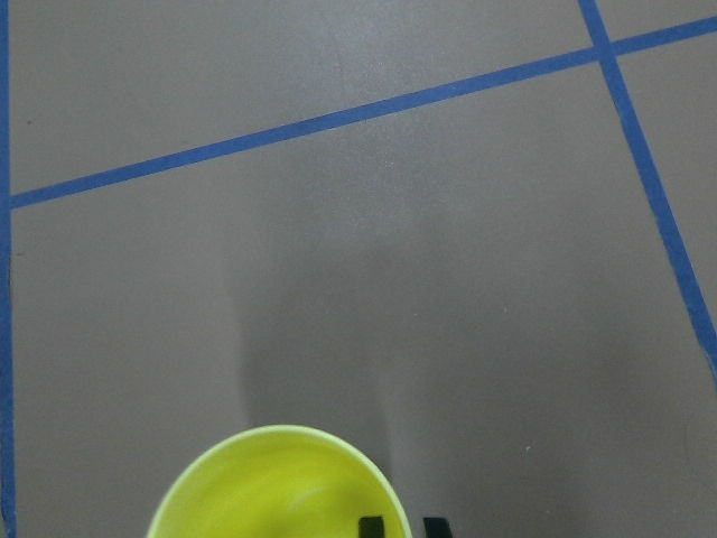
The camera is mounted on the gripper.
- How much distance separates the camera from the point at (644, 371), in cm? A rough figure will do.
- About 27 centimetres from the camera.
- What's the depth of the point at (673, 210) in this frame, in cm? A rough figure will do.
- That's 29 centimetres.
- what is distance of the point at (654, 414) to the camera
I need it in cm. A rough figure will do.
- That's 27 centimetres.
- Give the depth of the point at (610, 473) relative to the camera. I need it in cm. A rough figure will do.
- Roughly 27 centimetres from the viewpoint.
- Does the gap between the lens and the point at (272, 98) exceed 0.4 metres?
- nope
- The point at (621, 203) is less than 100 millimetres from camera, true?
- nope
